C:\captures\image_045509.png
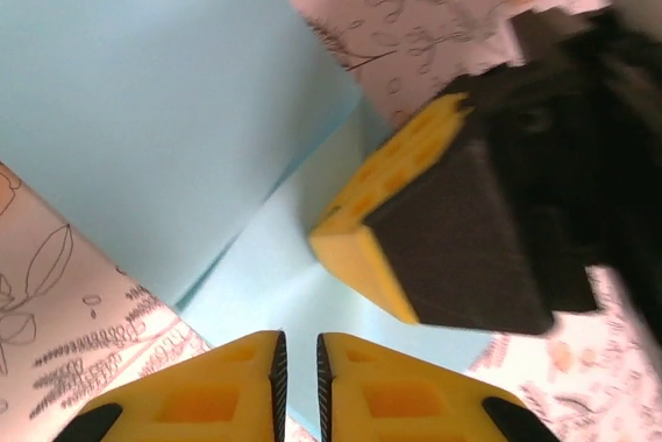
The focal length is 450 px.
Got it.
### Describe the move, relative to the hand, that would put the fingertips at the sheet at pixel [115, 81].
53 mm to the left; 42 mm up; 61 mm forward.

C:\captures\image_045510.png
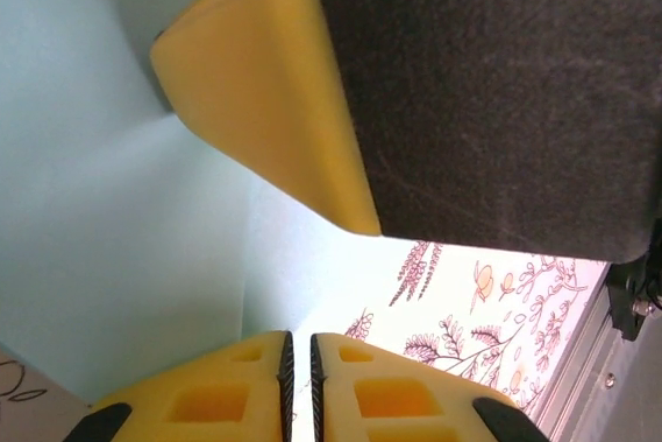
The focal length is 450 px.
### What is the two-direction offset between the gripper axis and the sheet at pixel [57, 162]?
37 mm to the left; 45 mm up.

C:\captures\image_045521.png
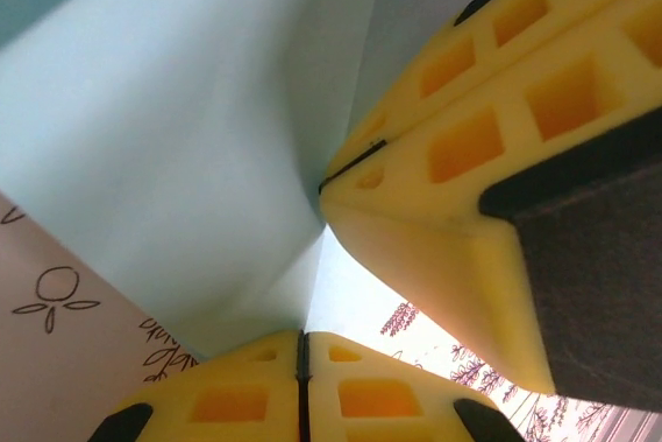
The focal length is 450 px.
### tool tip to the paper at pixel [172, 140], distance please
52 mm.

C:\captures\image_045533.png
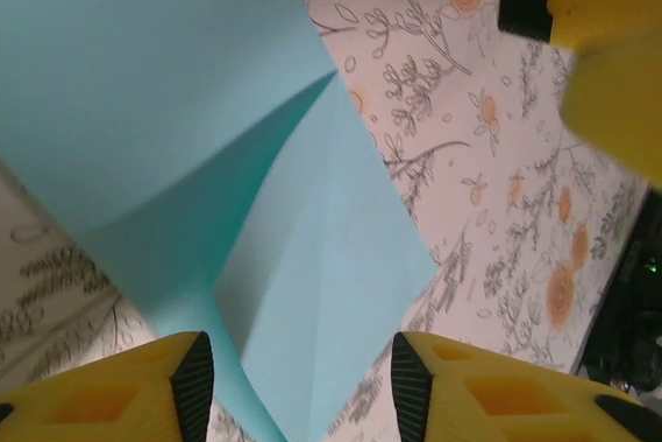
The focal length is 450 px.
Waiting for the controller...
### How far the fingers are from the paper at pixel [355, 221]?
74 mm.

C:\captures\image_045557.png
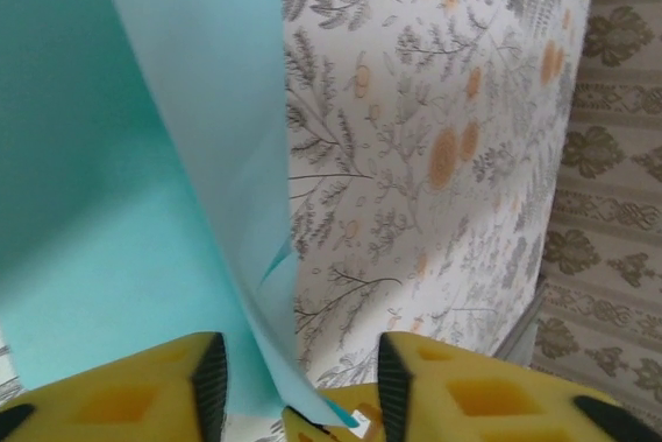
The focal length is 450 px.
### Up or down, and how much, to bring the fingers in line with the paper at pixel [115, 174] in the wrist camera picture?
23 mm up.

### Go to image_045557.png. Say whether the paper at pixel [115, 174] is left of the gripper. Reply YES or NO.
YES.

